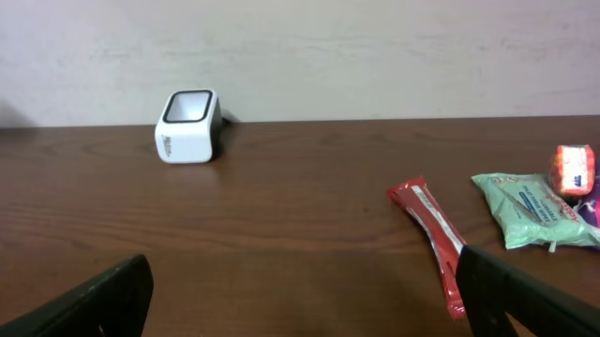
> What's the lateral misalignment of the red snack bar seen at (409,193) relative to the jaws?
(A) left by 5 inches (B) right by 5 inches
(B)
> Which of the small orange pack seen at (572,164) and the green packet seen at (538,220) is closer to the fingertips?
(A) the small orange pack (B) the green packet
(B)
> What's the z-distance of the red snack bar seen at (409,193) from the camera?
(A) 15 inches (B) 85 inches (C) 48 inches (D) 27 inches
(A)
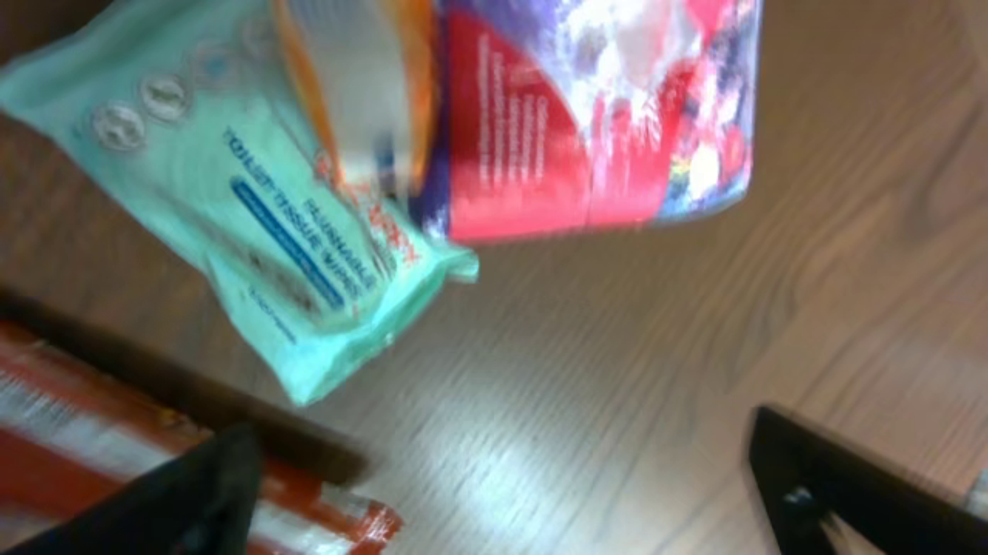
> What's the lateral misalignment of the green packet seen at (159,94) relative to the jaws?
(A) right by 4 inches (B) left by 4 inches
(B)
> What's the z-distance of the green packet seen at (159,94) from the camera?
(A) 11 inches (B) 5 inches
(B)
